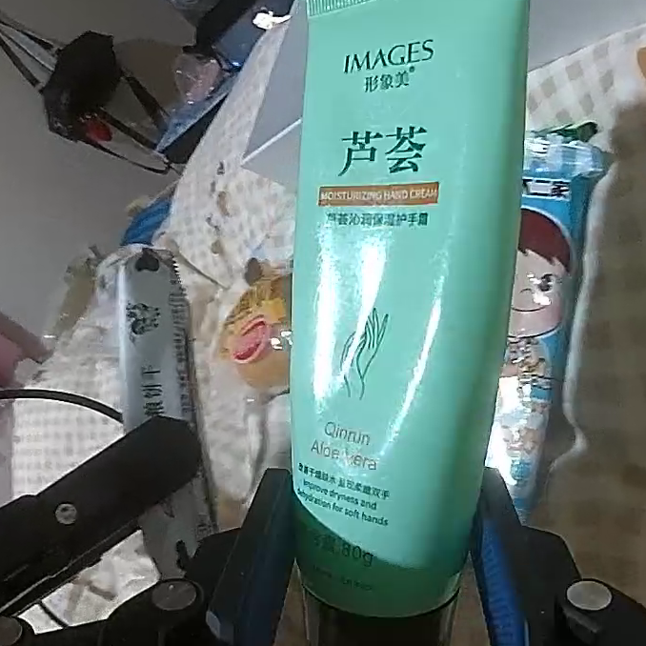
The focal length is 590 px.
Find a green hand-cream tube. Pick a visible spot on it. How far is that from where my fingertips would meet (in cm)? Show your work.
Where the fingertips would meet: at (388, 495), depth ≈ 12.9 cm
Green hand-cream tube: at (407, 253), depth ≈ 9.2 cm
Ahead = object depth − fingertip depth = 9.2 − 12.9 = -3.7 cm
Right of the fingertips ≈ 0.3 cm
Down from the fingertips ≈ -4.9 cm
Straight-line distance = √(ahead² + right² + down²) = √((-3.7)² + 0.3² + (-4.9)²) = 6.1 cm
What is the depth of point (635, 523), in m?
0.139
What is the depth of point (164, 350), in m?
0.149
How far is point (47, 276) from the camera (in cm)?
146.0
